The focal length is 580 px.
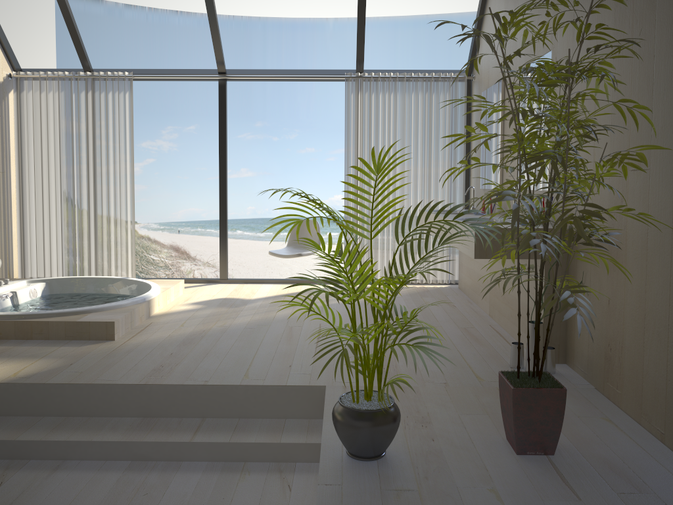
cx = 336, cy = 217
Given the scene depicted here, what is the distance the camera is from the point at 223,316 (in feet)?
14.6

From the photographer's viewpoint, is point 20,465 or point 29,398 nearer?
point 20,465

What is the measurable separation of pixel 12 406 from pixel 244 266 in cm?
1320

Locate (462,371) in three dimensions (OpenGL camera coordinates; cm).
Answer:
(69, -84, -318)

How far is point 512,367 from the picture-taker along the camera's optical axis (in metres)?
3.23

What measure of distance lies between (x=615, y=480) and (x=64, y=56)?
1486 cm

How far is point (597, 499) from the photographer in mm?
1889

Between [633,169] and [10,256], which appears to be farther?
[10,256]

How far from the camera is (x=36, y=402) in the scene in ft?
9.69

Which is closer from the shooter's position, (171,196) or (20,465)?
(20,465)

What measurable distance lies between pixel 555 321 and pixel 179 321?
2.60 m

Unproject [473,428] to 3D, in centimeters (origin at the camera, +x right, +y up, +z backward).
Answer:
(57, -88, -243)

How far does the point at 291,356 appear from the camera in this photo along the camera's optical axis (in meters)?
3.44

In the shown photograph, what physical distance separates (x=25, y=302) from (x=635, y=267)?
4536 mm

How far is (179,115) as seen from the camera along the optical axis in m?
15.4

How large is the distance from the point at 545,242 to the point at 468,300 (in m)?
3.01

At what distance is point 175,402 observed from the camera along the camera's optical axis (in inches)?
116

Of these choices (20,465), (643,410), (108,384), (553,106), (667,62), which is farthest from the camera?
(108,384)

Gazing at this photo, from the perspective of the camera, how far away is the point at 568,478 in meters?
2.02

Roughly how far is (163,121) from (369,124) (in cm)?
1084

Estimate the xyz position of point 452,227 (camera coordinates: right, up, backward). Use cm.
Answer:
(41, -3, -206)

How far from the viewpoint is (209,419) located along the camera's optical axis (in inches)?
115

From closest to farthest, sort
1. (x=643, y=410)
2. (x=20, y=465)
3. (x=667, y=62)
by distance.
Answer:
(x=667, y=62) → (x=643, y=410) → (x=20, y=465)
